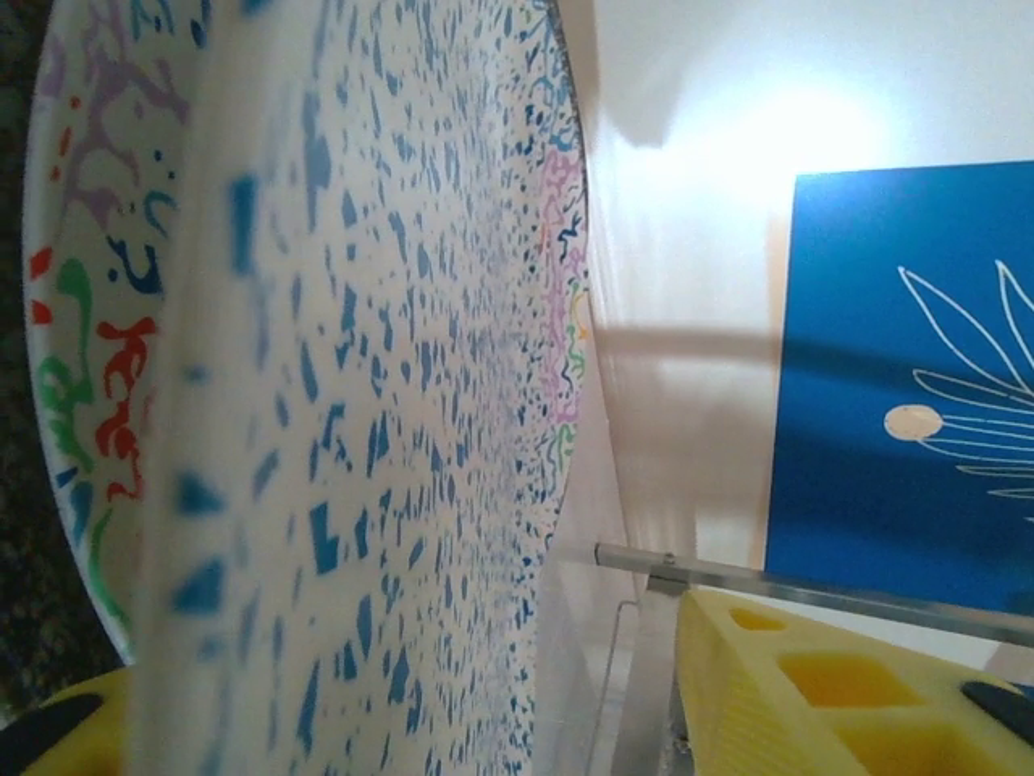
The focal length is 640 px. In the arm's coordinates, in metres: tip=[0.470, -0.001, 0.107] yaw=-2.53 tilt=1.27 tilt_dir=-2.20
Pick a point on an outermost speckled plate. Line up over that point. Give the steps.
Outermost speckled plate: at (120, 60)
Where the gripper would land: (226, 575)
Offset right in the image ≈ -0.013 m
Offset up in the image ≈ 0.082 m
Image right, in the arm's axes = (cos(yaw), sin(yaw)) = (cos(-2.53), sin(-2.53)) = (-0.819, -0.574)
Image up, in the arm's axes = (-sin(yaw), cos(yaw)) = (0.574, -0.819)
Move = offset right × image right + offset up × image up = -0.013 × (-0.819, -0.574) + 0.082 × (0.574, -0.819) = (0.058, -0.060) m
Target = tip + move = (0.470, -0.001) + (0.058, -0.060) = (0.528, -0.061) m
Length of the move = √(0.058² + (-0.060)²) = 0.083 m
Lined up to begin with (within 0.02 m)? 0.083 ≥ 0.02, so no
